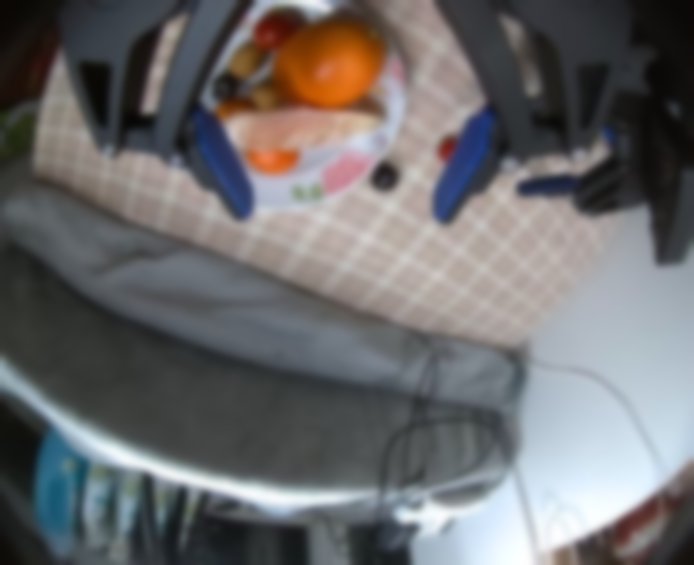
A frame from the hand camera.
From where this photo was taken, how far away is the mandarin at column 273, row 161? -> ~16.7cm
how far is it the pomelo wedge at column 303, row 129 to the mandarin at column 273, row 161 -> ~3.6cm
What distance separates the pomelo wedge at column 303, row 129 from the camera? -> ~14.4cm
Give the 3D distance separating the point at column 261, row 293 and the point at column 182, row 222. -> ~11.0cm
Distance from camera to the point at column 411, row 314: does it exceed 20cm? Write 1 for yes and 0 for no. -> 1
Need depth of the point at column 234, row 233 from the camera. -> ~24.1cm
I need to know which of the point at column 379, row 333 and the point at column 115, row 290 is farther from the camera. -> the point at column 379, row 333
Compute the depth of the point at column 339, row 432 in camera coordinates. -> ~24.7cm
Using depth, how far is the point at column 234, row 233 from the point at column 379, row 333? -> ~19.2cm
